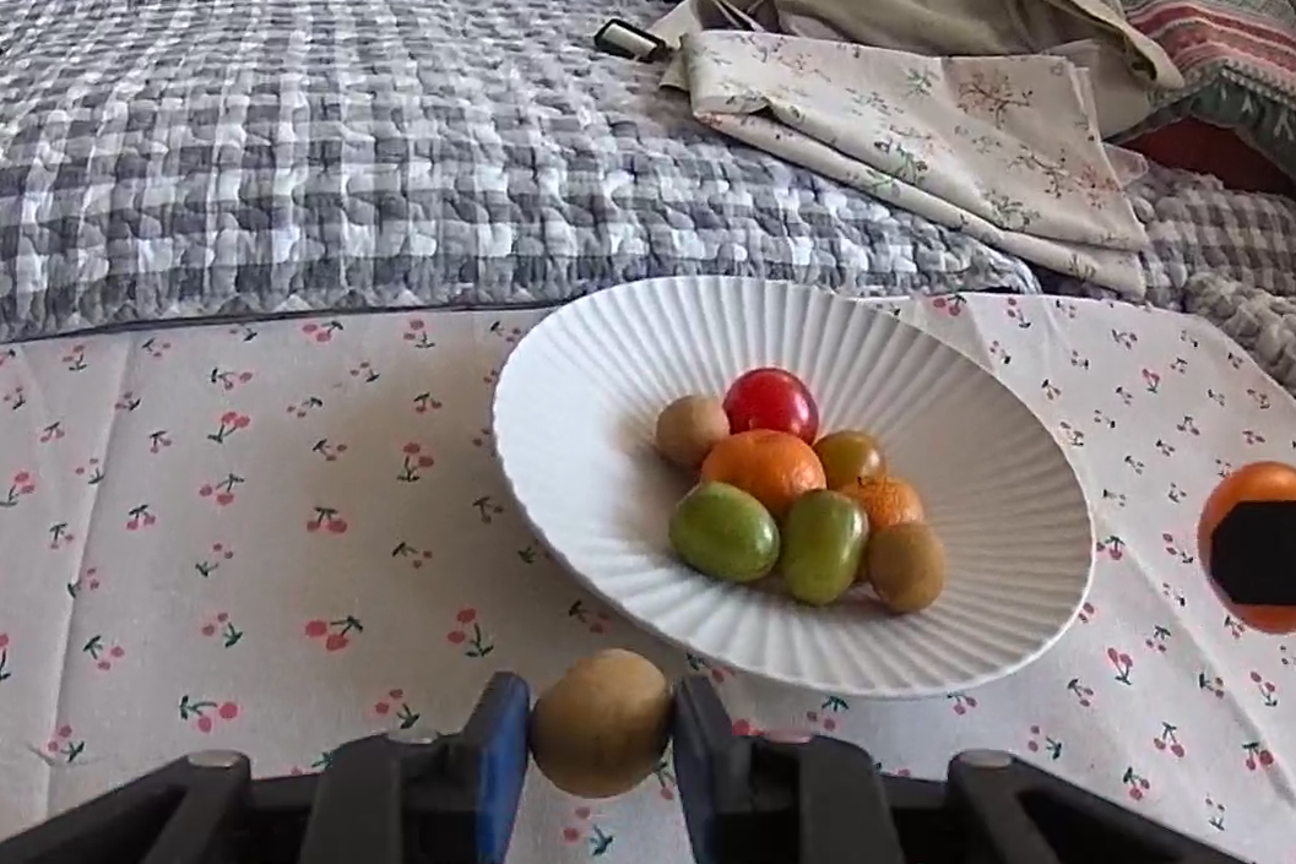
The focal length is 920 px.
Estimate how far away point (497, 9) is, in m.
0.687
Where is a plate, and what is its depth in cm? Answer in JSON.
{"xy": [590, 379], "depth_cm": 33.4}
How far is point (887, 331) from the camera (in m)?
0.376
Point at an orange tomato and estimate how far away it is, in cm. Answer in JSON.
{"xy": [1258, 483], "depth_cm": 13.7}
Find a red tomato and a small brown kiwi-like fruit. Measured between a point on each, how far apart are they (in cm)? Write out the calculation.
Red tomato: pixel (768, 401), depth ~ 32.7 cm
Small brown kiwi-like fruit: pixel (904, 555), depth ~ 26.8 cm
Difference across the image ~ 6.1 cm
Depth difference = 32.7 - 26.8 = 5.9 cm
Distance = sqrt(difference across the image**2 + depth difference**2) = sqrt(6.1**2 + 5.9**2) = 8.5 cm
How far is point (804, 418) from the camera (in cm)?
32.9
